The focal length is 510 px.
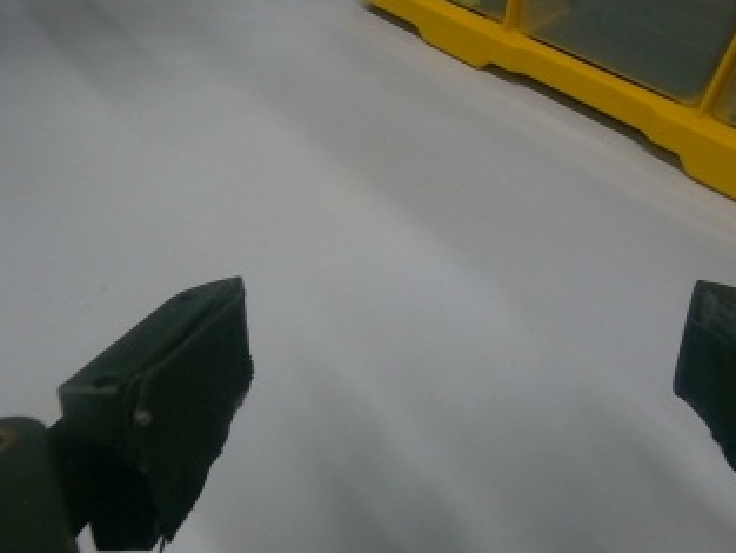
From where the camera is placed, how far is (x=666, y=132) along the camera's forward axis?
0.237m

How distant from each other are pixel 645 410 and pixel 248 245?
0.537ft

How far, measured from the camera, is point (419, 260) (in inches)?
8.29

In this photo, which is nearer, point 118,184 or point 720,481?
point 720,481

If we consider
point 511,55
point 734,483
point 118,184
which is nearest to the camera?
point 734,483

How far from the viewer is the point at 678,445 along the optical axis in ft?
0.501

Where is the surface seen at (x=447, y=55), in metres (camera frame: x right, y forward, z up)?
(0.052, 0.327, 0.143)

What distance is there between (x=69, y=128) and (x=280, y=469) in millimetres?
228

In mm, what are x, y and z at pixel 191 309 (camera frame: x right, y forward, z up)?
(-27, 80, -5)

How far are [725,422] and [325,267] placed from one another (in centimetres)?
15.6

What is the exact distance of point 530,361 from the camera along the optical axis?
6.93 inches

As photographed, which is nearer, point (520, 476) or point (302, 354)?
point (520, 476)

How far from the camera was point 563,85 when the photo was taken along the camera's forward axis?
0.275 m

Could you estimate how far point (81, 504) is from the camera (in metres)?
0.066

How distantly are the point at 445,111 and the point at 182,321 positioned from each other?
239mm

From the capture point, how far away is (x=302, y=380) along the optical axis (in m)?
0.177

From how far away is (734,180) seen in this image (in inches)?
8.68

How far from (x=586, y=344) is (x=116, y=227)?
0.201m

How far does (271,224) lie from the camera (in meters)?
0.228

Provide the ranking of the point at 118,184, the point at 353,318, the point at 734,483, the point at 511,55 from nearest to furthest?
the point at 734,483 < the point at 353,318 < the point at 118,184 < the point at 511,55

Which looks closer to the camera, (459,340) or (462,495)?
(462,495)

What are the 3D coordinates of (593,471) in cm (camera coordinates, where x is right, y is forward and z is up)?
(6.9, 15.0, -5.9)

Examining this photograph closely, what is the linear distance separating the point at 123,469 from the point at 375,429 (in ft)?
0.353
